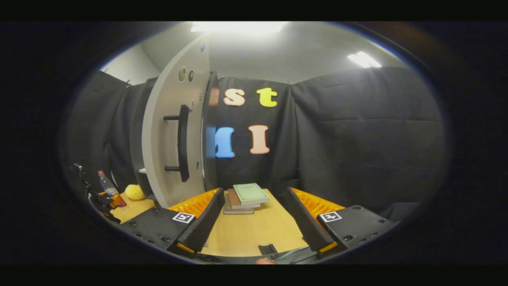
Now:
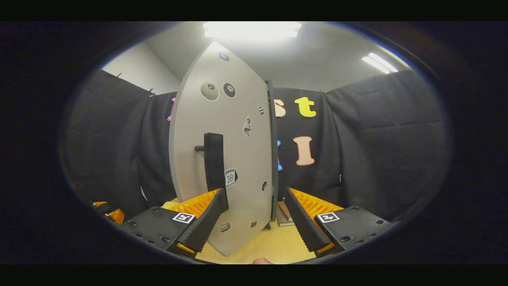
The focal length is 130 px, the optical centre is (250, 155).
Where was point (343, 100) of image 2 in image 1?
[307, 91]
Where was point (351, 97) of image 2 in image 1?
[315, 88]
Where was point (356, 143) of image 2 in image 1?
[314, 134]
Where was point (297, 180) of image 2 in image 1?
[250, 168]
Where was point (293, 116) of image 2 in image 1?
[252, 106]
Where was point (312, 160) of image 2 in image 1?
[267, 149]
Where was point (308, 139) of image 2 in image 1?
[265, 128]
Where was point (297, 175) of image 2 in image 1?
[251, 163]
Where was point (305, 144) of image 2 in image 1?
[261, 133]
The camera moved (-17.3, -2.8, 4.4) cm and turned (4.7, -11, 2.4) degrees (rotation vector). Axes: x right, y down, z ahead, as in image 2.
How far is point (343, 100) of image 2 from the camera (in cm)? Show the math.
In image 1: (307, 91)
Lens distortion: too large to triangulate
Depth ≈ 84.2 cm
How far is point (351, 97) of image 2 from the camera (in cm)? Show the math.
In image 1: (315, 88)
Lens distortion: too large to triangulate
Depth ≈ 74.1 cm
